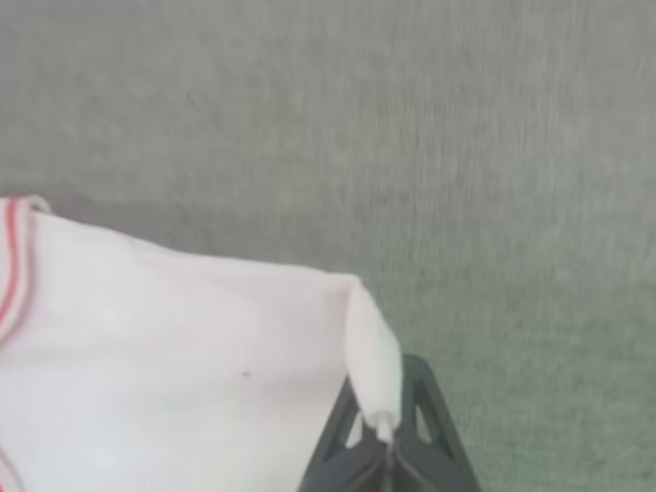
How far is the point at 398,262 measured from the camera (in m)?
0.14

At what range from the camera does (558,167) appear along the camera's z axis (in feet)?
0.47

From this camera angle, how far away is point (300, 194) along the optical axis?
15.4 cm

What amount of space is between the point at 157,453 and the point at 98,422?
0.057 feet

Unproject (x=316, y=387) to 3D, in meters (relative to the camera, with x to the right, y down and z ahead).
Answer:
(-0.003, 0.034, 0.131)

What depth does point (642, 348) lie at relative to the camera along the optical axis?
131mm

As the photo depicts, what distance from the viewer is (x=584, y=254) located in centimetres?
13.8

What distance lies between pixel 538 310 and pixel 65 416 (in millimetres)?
122

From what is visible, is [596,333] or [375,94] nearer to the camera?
[596,333]

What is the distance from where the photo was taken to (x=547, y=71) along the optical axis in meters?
0.15

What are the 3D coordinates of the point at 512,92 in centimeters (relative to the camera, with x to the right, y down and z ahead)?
(5.1, -4.3, 15.1)

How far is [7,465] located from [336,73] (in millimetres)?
135

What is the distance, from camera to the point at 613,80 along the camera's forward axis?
147mm

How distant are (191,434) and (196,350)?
0.02 meters

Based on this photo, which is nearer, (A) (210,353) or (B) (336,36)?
(A) (210,353)

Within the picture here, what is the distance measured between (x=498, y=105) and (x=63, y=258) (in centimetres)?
12.2

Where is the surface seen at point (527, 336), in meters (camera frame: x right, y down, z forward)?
(0.051, 0.023, 0.136)

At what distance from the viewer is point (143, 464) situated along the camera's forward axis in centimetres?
13.4

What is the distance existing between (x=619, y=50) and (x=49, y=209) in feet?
0.55

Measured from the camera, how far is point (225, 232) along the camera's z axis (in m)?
0.15
